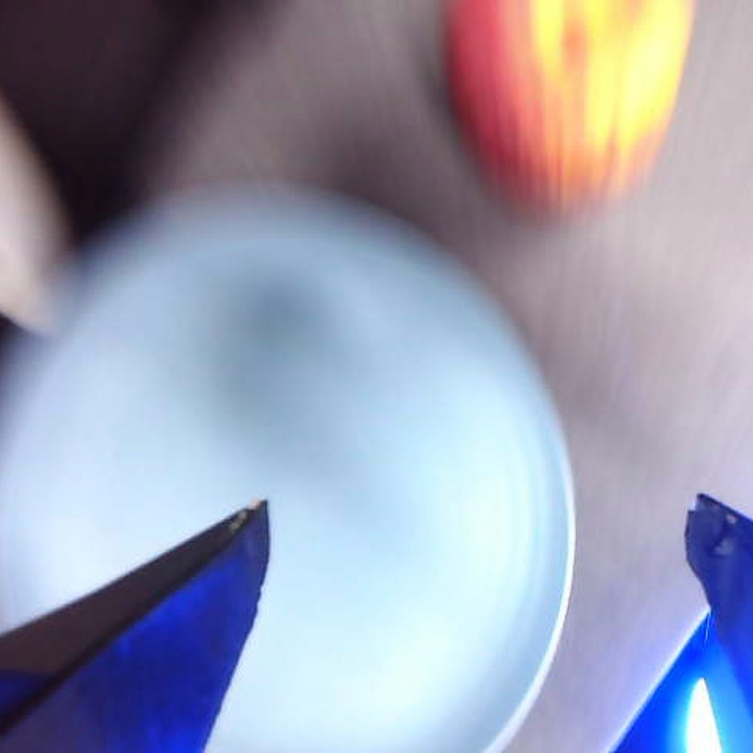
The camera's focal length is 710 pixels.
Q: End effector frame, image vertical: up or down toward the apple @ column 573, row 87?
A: up
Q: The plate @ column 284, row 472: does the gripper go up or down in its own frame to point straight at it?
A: down
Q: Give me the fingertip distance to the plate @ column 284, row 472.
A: 5.2 inches
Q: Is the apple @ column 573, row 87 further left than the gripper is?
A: no
